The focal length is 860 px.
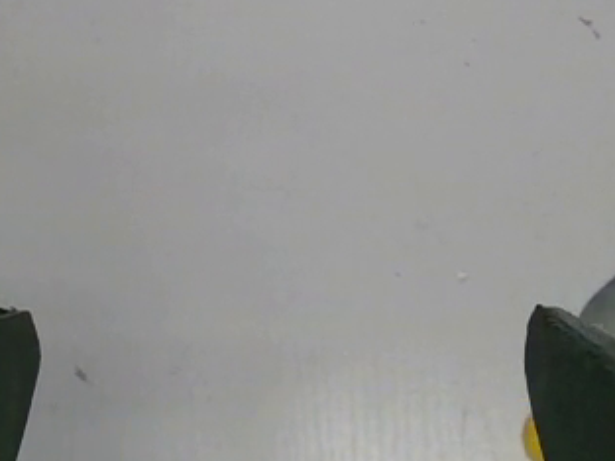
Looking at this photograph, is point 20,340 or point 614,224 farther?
point 614,224

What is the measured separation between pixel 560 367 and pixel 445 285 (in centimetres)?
17.0

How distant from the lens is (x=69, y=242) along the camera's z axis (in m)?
0.28

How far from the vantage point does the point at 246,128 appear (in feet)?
0.99

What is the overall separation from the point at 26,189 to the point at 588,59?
21.7cm

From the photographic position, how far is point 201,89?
0.997 ft

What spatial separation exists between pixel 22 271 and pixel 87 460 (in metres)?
0.06

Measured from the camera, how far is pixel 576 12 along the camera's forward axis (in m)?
0.34

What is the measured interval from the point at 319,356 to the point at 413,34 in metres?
0.13

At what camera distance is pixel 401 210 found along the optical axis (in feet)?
1.00

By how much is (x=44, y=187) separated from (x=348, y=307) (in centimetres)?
11.1

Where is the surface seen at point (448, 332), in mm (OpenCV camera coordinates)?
(49, 35, 297)

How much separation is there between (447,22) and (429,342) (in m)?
0.12

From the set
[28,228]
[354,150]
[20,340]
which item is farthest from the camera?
[354,150]

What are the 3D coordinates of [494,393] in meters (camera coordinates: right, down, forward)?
(0.064, 0.056, 0.294)

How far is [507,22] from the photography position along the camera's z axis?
1.092 ft

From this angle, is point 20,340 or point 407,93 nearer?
point 20,340

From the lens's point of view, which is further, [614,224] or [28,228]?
[614,224]

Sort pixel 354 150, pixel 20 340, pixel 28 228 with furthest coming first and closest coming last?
1. pixel 354 150
2. pixel 28 228
3. pixel 20 340

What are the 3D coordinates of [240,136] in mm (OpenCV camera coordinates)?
(-24, -33, 302)

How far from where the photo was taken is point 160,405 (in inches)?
10.80

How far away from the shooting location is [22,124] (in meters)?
0.29

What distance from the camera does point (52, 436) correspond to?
0.27m
